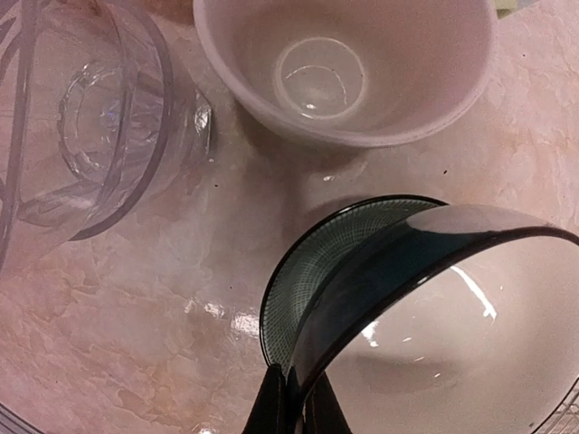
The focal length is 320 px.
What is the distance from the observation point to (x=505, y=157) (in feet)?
0.562

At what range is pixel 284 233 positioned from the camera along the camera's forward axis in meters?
0.179

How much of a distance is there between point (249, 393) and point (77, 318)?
0.137 m

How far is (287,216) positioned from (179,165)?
0.066m

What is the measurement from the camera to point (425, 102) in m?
0.092

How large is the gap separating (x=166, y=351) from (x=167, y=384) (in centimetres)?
3.1

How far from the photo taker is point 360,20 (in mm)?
146

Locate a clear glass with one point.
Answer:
[90, 127]

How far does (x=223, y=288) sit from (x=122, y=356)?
10.2cm

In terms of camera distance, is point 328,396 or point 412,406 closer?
point 328,396

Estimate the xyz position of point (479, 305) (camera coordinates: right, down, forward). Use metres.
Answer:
(0.080, 0.037, 0.117)

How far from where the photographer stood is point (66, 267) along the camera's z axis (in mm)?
183

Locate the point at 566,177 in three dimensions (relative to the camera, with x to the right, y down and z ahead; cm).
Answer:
(20.5, -3.0, 17.3)

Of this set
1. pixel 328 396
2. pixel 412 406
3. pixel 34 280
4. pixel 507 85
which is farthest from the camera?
pixel 34 280

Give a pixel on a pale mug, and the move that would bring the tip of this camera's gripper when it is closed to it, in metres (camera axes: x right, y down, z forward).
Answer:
(344, 81), offset (0.028, -0.125, 0.069)

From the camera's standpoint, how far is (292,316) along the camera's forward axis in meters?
0.120

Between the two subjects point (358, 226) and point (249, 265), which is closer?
point (358, 226)

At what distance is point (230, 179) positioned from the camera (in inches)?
6.83

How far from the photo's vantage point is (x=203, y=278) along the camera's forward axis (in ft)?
0.604
